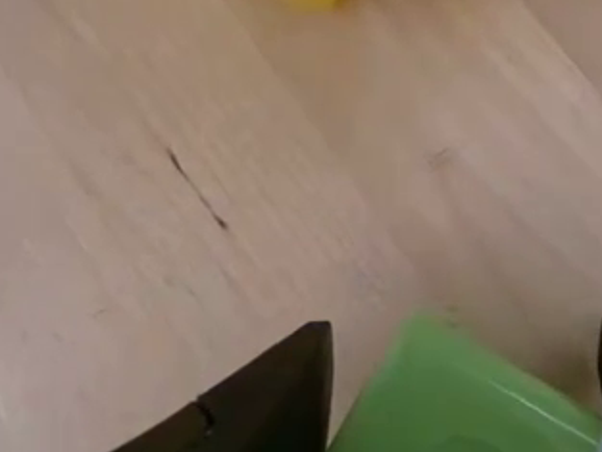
Prompt: What's the distance to point column 110, row 285 from the camera position? Use inches. Tell me briefly.
Response: Roughly 5.3 inches.

Prompt: Checking: how far is point column 212, row 358 from my camera right now? Use inches. Answer in a sentence.
Response: I'd estimate 5.0 inches.

Prompt: What's the distance from my viewpoint to point column 508, row 229? Use inches. Tell me briefly.
Response: 4.4 inches, roughly.

Prompt: Please tell me the depth of point column 447, row 304 as seen from the camera. Use inches. Tell me briefly.
Response: Approximately 4.5 inches.

Prompt: What depth would a depth sensor at the camera report for point column 370, row 277? Use inches. Answer in a sentence.
Response: It's about 4.7 inches away.

Prompt: please estimate depth for point column 99, row 251
Use inches. Tell me briefly.
Response: Close to 5.3 inches.

Prompt: How far off is point column 579, row 20 from whoever took this picture? Use inches. Tell me briefly.
Response: Maybe 4.4 inches.

Prompt: If you measured straight from point column 447, row 304 to point column 110, row 285 with a ruler, what would you get? Use inches. Answer in a sentence.
Response: I get 2.7 inches.

